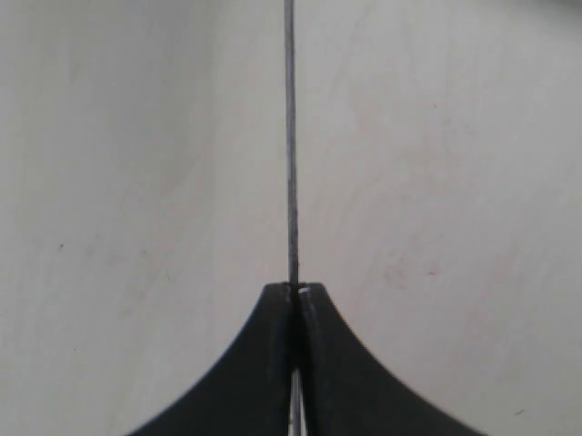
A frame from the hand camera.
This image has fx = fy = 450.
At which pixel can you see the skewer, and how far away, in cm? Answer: (291, 136), 18.2 centimeters
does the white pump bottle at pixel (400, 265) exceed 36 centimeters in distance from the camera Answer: I don't see the white pump bottle anywhere in the frame.
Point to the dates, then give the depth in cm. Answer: I can't tell, because I don't see any dates.
